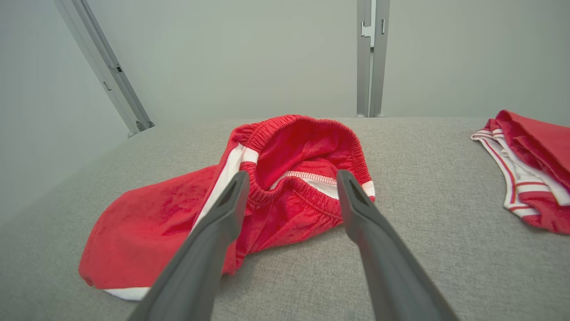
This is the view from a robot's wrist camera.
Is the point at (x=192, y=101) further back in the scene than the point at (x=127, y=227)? Yes
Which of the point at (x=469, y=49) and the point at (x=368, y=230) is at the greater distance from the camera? The point at (x=469, y=49)
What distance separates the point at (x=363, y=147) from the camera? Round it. Roughly 33 cm
